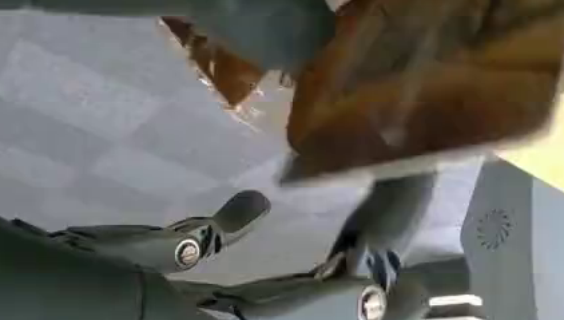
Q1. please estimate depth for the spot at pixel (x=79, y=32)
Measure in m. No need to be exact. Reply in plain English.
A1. The camera is 1.7 meters from the spot at pixel (x=79, y=32).

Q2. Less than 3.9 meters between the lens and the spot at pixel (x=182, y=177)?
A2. Yes.

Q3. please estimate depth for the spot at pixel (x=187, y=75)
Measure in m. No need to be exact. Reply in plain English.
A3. I'd estimate 1.9 meters.

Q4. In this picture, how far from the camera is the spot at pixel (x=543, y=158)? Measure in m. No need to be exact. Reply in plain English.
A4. 0.4 meters or so.

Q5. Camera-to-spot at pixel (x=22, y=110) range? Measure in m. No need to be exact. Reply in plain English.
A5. The camera is 2.3 meters from the spot at pixel (x=22, y=110).

